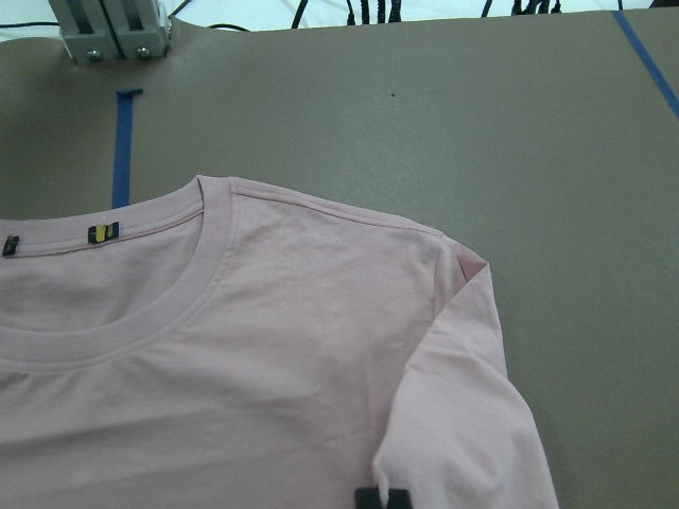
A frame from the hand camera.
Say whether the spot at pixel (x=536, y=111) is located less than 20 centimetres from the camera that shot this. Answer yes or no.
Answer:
no
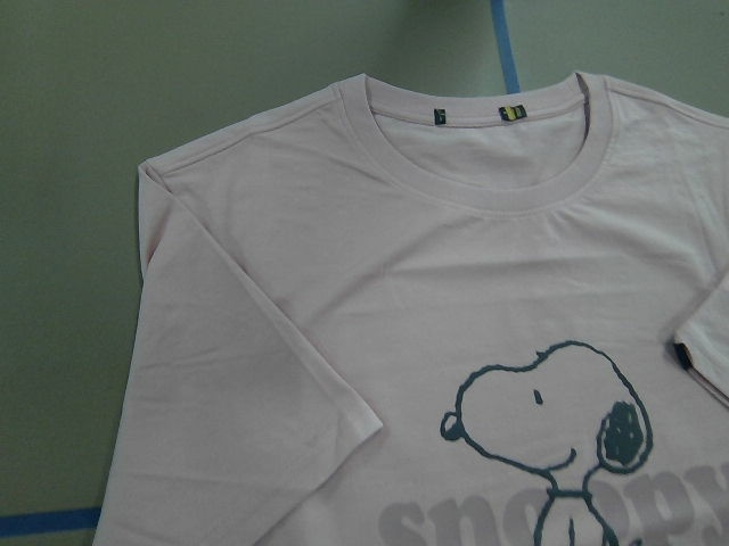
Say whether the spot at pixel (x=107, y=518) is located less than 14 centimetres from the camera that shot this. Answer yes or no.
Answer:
no
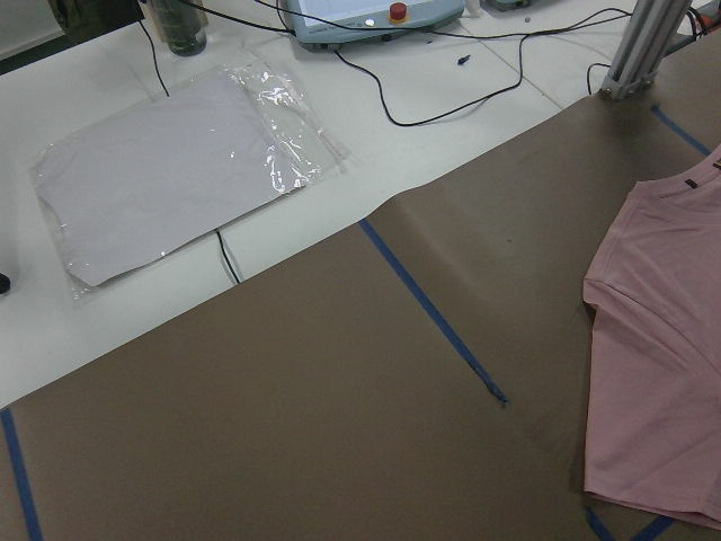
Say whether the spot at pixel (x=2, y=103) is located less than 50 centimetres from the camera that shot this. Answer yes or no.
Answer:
no
